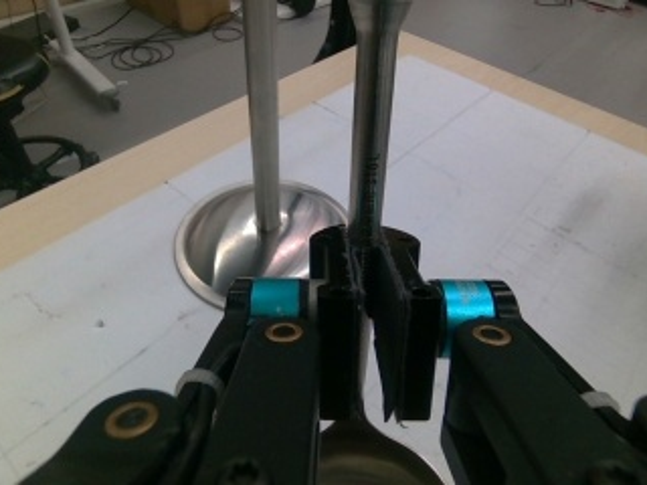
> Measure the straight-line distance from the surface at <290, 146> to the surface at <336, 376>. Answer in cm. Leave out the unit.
38.6
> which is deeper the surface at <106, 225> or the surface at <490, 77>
surface at <490, 77>
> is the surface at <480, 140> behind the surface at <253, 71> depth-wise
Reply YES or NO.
YES.
